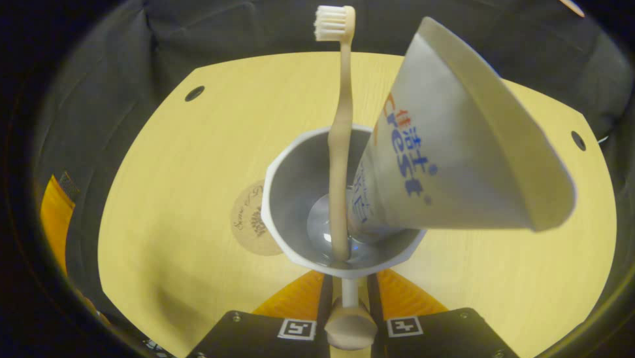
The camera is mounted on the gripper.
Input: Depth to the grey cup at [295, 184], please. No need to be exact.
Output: 13 cm
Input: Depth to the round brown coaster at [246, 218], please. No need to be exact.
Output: 23 cm
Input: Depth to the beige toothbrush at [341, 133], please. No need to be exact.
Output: 11 cm
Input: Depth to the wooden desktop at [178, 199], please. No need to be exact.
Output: 26 cm
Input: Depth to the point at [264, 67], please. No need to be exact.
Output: 39 cm
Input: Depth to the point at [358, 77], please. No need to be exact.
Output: 32 cm
